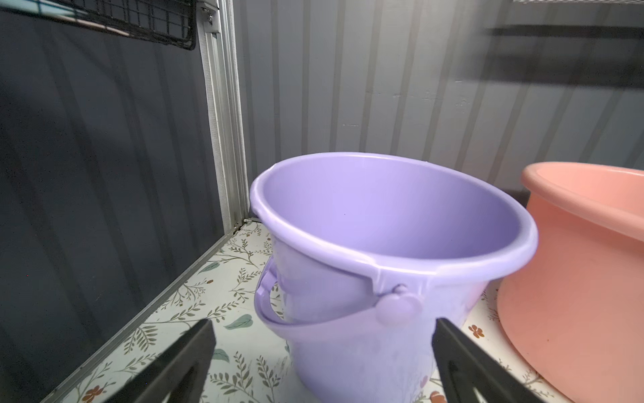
Input: the depth at point (81, 127) (inches)?
Output: 9.5
Input: So which is further, point (550, 199) or point (390, 104)?
Output: point (390, 104)
Input: Is point (199, 337) or is point (300, 268) the farther one from the camera?
Output: point (300, 268)
Input: In the actual world, point (550, 199) is how far from point (81, 127) (inches)?
Output: 18.1
Input: What's the camera depth reading for point (320, 57) (inches)?
Output: 14.8
Input: If you measured straight from point (199, 337) to point (300, 268) with a ruler, what would you get (inches)?
Output: 2.3
Input: What's the camera's distance to point (417, 102) (inches)?
Output: 14.5
